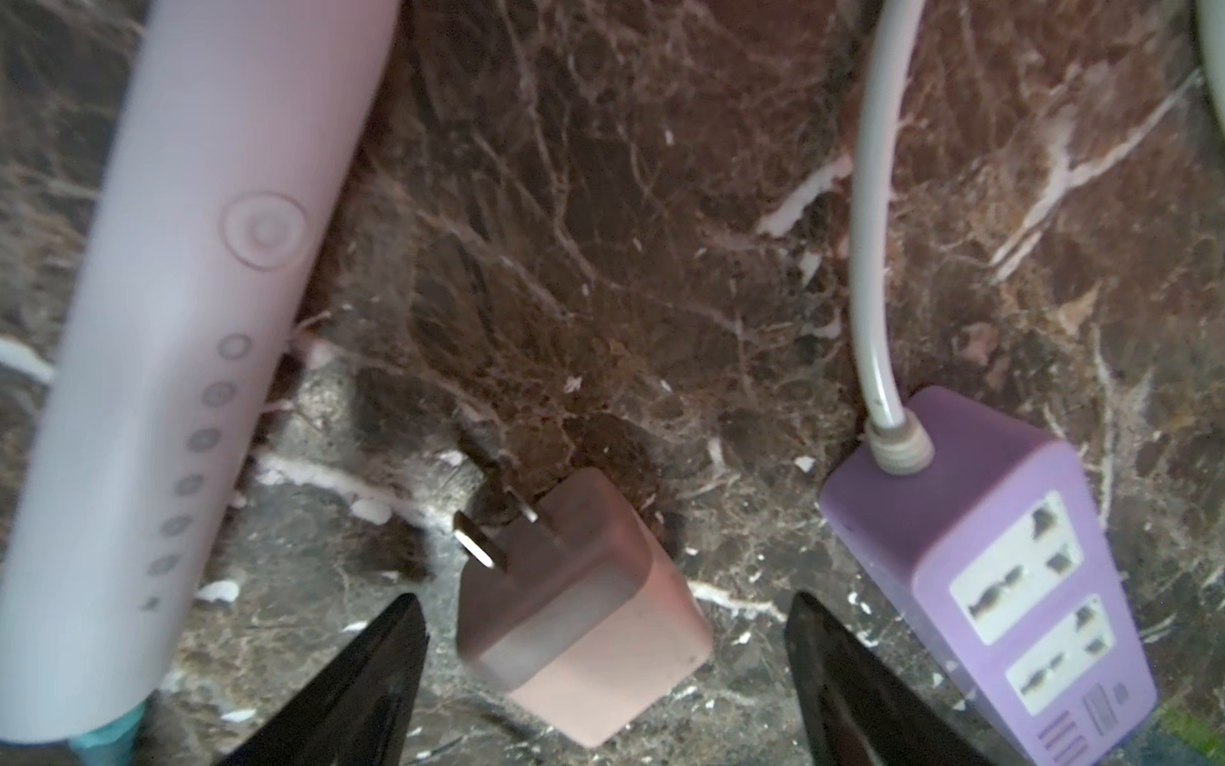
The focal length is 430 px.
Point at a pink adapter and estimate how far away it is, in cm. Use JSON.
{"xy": [582, 610], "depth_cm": 8.3}
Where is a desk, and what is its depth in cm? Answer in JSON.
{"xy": [630, 232], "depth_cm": 9.1}
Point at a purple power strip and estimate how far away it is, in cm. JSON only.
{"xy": [994, 563], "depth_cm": 10.5}
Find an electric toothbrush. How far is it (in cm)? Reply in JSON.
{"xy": [166, 332], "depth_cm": 5.9}
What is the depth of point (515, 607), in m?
0.08
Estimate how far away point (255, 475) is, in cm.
8.8
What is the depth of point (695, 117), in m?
0.09
